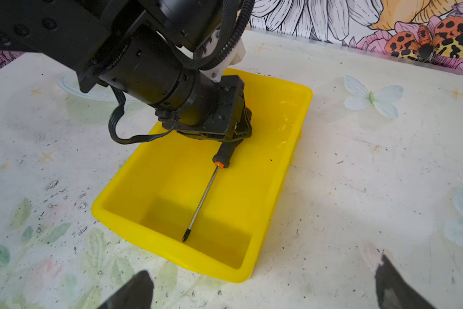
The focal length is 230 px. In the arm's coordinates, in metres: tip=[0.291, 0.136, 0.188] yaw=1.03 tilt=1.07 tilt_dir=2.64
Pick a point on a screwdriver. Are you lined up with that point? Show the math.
Screwdriver: at (226, 150)
Spot straight below the gripper: (273, 304)
Offset right in the image: about -0.061 m
Offset up in the image: about 0.171 m
Image right, in the arm's axes = (cos(yaw), sin(yaw)) = (cos(1.03), sin(1.03)) = (0.515, 0.857)
Image up, in the arm's axes = (-sin(yaw), cos(yaw)) = (-0.857, 0.515)
Move = offset right * image right + offset up * image up = -0.061 * (0.515, 0.857) + 0.171 * (-0.857, 0.515) = (-0.178, 0.036) m
Target = tip + move = (0.291, 0.136) + (-0.178, 0.036) = (0.113, 0.172) m
Length of the move = sqrt((-0.178)^2 + 0.036^2) = 0.182 m
Lined up (within 0.02 m)? 0.182 >= 0.02, so no
